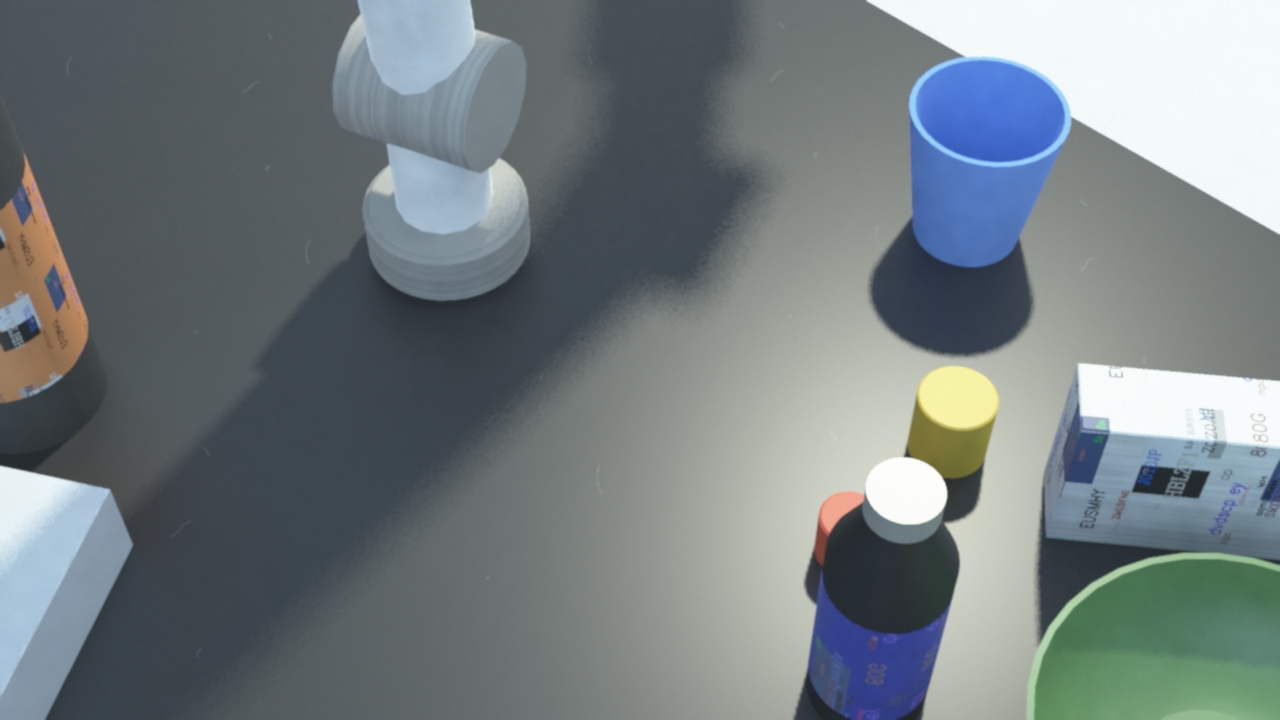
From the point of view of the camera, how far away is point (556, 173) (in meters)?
0.966

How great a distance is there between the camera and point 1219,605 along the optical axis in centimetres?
76.1

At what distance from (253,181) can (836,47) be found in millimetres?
346

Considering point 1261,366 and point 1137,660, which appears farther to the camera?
point 1261,366

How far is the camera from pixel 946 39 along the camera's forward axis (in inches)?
77.48

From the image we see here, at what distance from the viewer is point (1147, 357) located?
2.899ft

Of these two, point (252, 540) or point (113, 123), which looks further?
point (113, 123)

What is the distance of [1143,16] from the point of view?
199.3 centimetres

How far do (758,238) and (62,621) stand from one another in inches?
15.83

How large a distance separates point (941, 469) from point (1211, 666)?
15.0 centimetres

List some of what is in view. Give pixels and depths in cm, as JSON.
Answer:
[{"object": "bottle", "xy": [883, 598], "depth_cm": 66.8}, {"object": "cylinder", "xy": [953, 421], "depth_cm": 80.8}]

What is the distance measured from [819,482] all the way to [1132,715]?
0.178 m

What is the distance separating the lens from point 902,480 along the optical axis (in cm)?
65.5

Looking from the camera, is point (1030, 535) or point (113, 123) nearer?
point (1030, 535)

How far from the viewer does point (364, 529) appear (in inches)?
32.22

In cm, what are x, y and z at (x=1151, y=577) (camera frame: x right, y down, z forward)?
(22.0, 9.4, 75.4)

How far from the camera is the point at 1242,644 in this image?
29.98 inches

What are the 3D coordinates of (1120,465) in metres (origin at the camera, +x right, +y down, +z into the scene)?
(0.210, 0.046, 0.766)
